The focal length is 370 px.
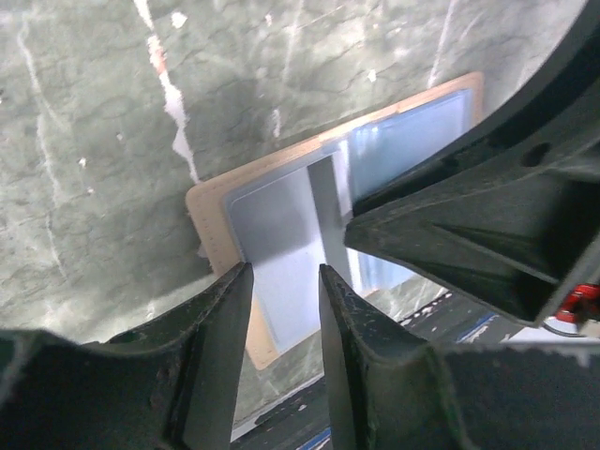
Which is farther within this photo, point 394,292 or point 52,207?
point 394,292

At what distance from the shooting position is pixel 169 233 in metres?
0.137

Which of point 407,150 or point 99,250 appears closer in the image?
point 99,250

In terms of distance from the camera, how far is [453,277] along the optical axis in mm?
147

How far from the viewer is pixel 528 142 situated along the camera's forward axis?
113 mm

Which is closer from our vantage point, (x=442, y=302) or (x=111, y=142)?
(x=111, y=142)

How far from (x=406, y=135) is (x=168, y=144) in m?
0.109

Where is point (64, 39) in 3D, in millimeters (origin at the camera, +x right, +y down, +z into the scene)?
(-63, -51, 98)

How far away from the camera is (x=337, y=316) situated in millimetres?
110

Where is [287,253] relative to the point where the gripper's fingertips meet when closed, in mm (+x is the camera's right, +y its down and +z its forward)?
(-7, -7, 19)

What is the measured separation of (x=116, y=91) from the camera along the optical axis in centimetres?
10.9

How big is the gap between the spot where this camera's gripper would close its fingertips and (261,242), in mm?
24

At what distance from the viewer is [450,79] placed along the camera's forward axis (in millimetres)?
180

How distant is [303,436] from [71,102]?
23.4 centimetres

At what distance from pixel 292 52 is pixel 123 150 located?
69mm

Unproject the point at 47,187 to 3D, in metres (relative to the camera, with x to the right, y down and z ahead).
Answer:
(-0.076, -0.012, 0.110)

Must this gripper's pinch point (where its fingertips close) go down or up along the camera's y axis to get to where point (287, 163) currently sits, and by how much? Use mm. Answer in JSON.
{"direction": "up", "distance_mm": 45}

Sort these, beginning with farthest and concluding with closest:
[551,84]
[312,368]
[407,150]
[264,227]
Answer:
[312,368] > [407,150] > [264,227] > [551,84]

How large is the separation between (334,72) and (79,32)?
0.087 metres

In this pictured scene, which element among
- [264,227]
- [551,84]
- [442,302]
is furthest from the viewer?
[442,302]

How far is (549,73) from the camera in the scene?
0.123 metres

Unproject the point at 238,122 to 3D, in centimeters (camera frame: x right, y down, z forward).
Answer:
(-2.2, -3.8, 13.3)

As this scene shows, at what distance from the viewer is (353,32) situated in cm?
14.2

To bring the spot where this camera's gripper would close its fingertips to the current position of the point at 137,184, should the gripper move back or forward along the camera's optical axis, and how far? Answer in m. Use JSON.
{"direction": "back", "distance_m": 0.026}

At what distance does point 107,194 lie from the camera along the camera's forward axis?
0.393ft

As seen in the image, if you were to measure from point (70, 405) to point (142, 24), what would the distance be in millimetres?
103
